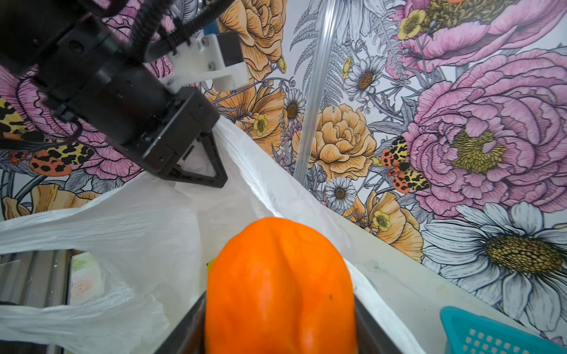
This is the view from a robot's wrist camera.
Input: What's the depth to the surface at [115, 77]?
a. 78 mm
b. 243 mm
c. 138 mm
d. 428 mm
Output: c. 138 mm
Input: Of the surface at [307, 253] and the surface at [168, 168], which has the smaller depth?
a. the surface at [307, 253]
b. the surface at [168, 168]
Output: a. the surface at [307, 253]
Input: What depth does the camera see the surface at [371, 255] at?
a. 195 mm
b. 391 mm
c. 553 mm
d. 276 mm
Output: c. 553 mm
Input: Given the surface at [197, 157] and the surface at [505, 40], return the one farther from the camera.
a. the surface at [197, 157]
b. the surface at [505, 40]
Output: b. the surface at [505, 40]
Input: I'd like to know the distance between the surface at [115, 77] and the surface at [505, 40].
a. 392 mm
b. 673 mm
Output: b. 673 mm
